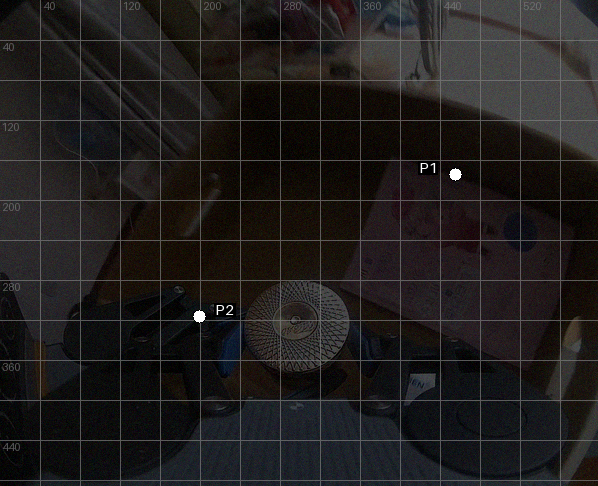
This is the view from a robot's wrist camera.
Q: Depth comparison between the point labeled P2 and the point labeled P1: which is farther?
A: point labeled P1
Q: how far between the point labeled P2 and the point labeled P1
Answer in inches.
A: 9.5
